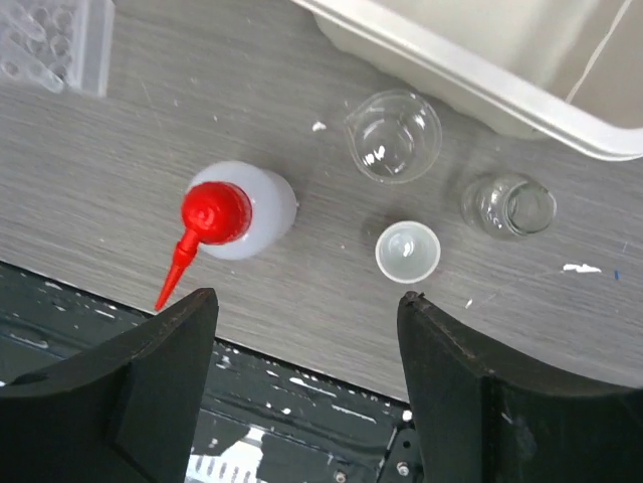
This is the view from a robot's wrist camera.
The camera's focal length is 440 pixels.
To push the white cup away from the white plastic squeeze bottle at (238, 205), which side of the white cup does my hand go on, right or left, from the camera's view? left
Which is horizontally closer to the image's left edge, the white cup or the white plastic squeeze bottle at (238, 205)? the white plastic squeeze bottle
